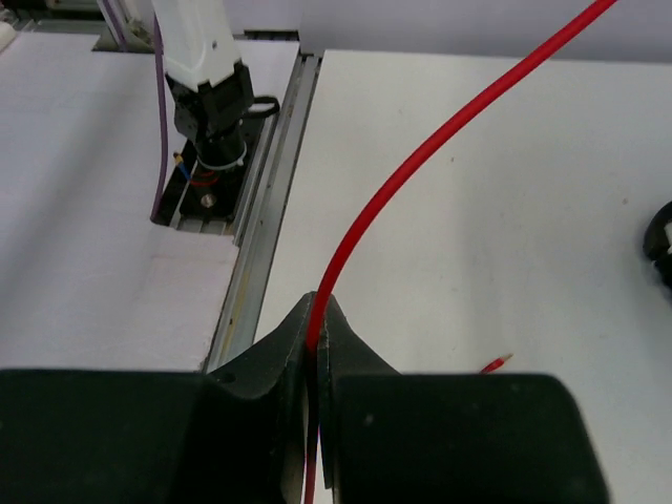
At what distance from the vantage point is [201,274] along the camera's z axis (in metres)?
0.462

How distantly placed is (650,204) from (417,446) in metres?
0.607

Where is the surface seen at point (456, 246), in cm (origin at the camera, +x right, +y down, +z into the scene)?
(13.8, -1.4, 47.3)

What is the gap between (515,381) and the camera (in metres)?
0.035

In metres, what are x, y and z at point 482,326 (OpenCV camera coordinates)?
(0.149, 0.069, 0.419)

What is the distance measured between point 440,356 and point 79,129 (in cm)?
60.1

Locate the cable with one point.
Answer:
(420,163)

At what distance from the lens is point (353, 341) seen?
98mm

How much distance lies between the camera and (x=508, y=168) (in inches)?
21.18

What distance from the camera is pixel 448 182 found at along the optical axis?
20.74 inches

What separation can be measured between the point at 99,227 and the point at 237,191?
0.577 feet

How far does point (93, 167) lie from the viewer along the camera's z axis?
0.563m

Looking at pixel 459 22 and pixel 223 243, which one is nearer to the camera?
pixel 223 243

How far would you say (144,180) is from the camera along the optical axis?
54.7 cm

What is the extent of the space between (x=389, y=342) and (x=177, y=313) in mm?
224

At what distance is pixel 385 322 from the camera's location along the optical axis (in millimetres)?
424

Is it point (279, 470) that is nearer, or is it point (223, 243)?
point (279, 470)
